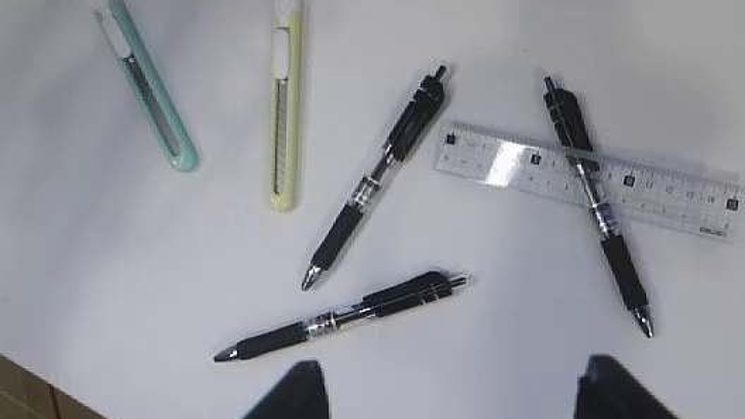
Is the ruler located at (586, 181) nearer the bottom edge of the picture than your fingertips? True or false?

False

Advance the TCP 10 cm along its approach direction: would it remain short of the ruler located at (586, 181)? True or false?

True

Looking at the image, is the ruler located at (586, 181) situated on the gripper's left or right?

right

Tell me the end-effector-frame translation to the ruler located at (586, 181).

7.7 cm to the right, then 5.3 cm down, then 24.1 cm forward

